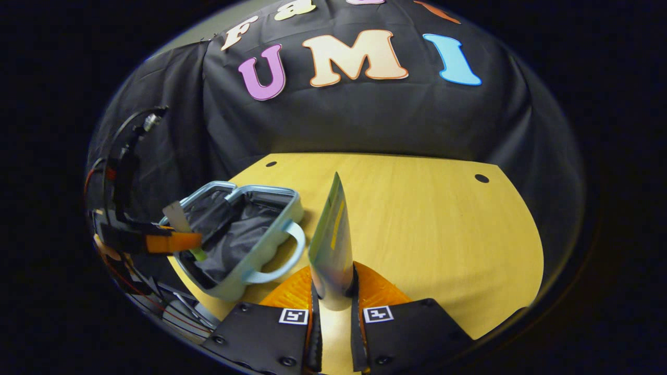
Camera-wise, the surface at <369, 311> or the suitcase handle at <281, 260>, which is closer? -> surface at <369, 311>
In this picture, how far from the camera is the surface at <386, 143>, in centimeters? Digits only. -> 61
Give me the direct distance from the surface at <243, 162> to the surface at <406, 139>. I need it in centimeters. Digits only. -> 92
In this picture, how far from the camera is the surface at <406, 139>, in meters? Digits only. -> 0.57
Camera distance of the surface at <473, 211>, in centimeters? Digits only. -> 31
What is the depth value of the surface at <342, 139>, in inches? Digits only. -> 26
